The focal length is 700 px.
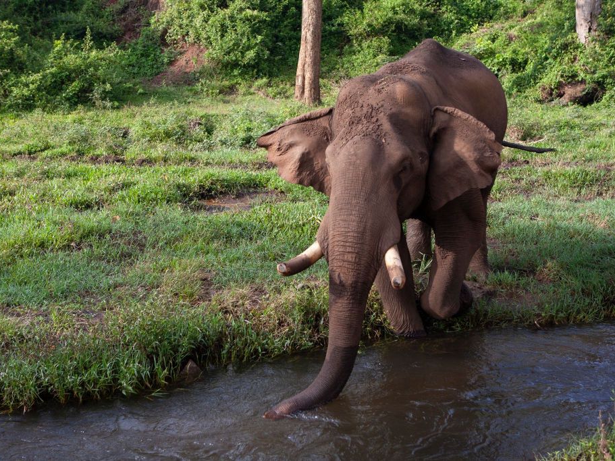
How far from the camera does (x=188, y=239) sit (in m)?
7.61

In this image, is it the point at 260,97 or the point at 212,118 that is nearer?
the point at 212,118

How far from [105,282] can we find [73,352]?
133 cm

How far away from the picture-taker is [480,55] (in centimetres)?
1968

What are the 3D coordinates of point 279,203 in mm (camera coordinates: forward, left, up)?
(9269, 365, 355)

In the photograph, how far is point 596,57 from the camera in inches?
673

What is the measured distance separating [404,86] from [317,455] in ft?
8.51

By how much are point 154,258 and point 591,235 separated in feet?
16.1

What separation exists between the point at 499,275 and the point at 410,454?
320 centimetres

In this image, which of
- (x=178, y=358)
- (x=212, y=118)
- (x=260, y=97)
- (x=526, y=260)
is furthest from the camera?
(x=260, y=97)

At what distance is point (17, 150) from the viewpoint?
12.1 meters

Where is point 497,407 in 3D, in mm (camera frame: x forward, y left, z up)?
(4917, -1322, -1229)

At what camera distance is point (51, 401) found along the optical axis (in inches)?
196

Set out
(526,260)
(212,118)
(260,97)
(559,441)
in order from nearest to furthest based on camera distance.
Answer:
(559,441), (526,260), (212,118), (260,97)

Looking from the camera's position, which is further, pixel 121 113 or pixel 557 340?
pixel 121 113

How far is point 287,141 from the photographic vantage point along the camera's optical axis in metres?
5.48

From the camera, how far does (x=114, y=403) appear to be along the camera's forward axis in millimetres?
4998

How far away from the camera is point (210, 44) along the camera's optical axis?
20.5m

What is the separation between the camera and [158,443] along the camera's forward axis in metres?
4.43

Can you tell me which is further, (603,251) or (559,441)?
(603,251)

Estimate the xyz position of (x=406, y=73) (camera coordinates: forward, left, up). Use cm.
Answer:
(559, -78, 124)

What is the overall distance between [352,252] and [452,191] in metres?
1.23

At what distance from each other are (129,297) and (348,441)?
2.52 metres
